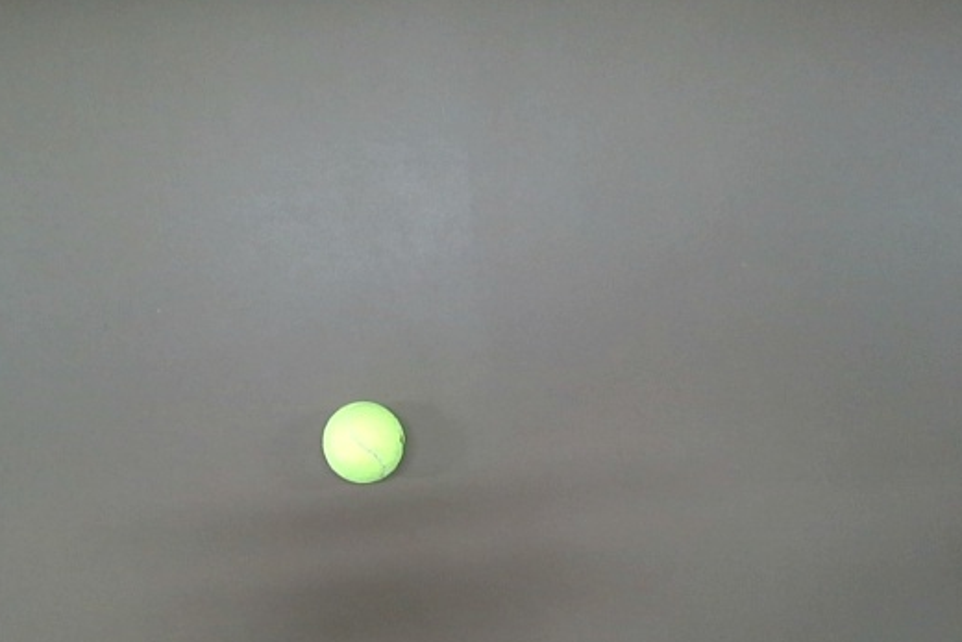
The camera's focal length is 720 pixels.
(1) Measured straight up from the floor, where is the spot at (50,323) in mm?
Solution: 0 millimetres
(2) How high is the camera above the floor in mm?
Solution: 598 millimetres
